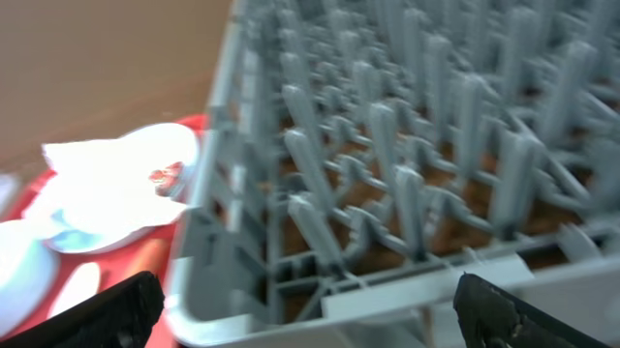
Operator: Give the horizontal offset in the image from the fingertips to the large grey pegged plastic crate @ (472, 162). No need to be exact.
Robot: 11 centimeters right
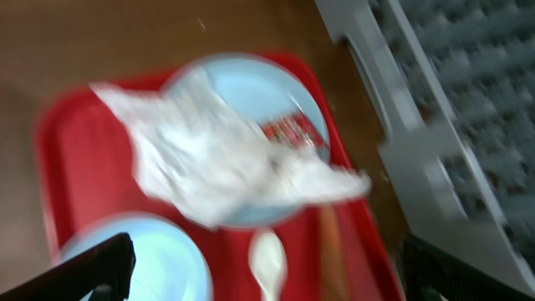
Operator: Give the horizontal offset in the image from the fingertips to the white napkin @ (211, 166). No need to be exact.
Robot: 5 centimeters left
